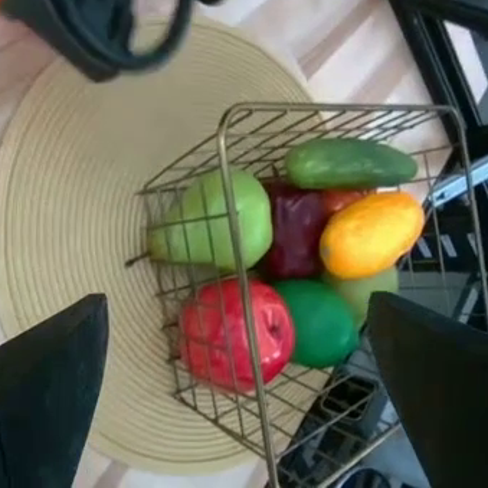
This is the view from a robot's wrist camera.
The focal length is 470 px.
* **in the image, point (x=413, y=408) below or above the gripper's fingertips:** below
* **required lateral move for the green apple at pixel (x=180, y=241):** left
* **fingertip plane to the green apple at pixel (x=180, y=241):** 20.8 cm
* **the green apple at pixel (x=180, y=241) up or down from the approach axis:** down
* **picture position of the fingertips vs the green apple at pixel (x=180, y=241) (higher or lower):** lower
